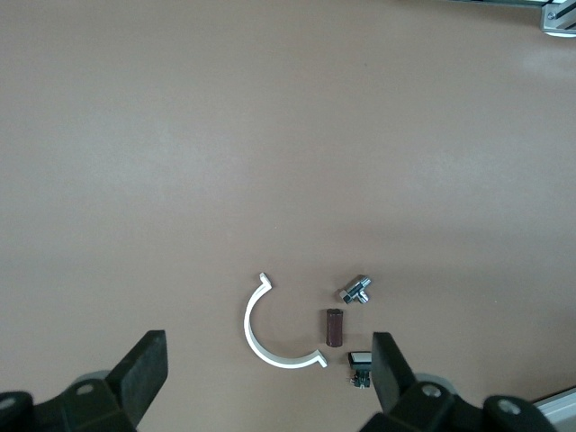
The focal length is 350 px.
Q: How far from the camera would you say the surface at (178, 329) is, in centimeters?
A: Around 62.0cm.
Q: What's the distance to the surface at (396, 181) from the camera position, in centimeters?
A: Roughly 61.3cm.
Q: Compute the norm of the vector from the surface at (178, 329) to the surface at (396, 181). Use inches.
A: Roughly 18.4in.
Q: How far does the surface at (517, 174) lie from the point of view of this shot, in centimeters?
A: I'd say 62.1cm.
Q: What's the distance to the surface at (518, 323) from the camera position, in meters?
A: I'd say 0.646m.
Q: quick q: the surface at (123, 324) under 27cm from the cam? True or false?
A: false
